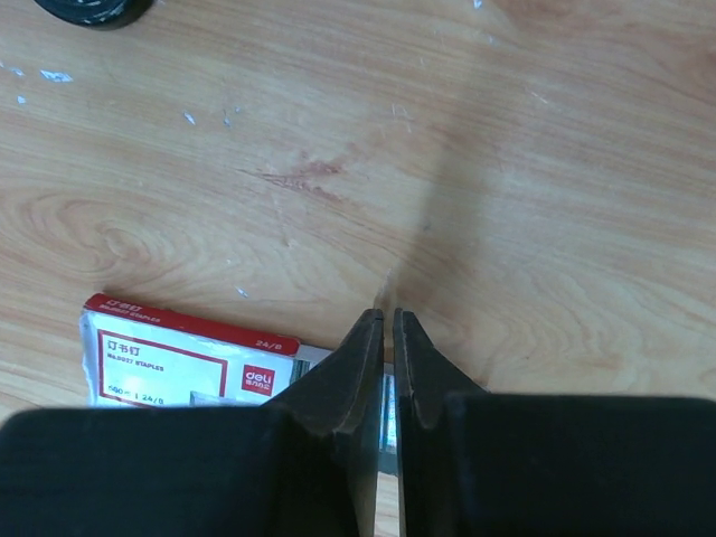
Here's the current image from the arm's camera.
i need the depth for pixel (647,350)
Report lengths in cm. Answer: About 14.6 centimeters
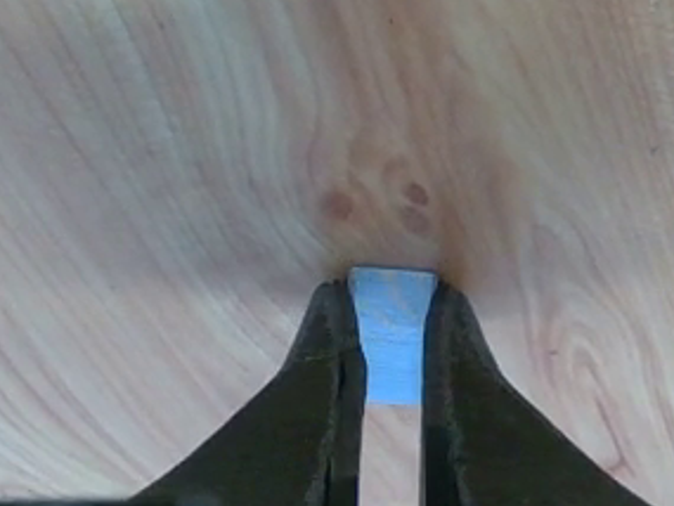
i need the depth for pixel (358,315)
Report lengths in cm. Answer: About 13.6 centimeters
